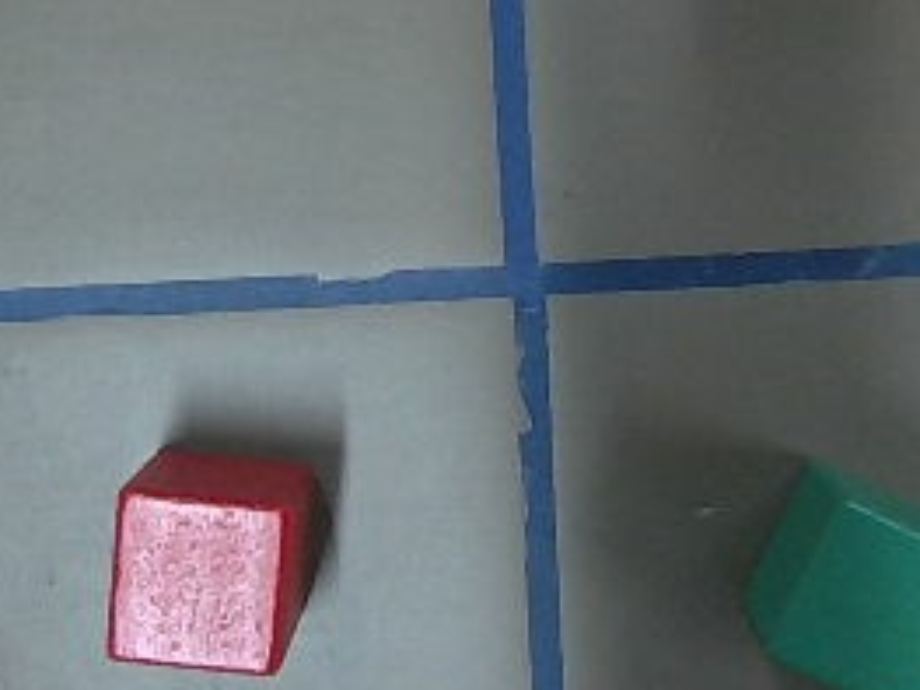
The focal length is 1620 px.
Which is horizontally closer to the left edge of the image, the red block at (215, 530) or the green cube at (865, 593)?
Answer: the red block
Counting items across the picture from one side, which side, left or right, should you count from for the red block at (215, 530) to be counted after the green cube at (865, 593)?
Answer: right
